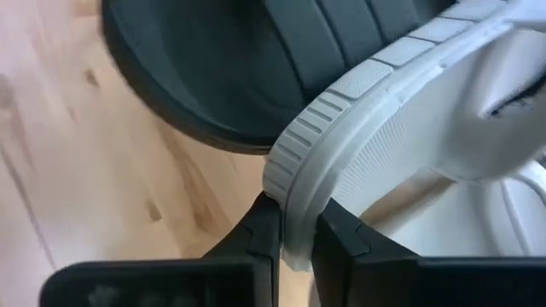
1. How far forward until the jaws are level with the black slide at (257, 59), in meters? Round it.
0.04
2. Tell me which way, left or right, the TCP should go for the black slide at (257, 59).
left
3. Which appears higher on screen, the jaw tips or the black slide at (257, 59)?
the black slide at (257, 59)
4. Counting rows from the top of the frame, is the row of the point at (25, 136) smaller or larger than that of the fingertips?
smaller
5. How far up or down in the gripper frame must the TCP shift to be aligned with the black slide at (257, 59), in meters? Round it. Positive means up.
0.05
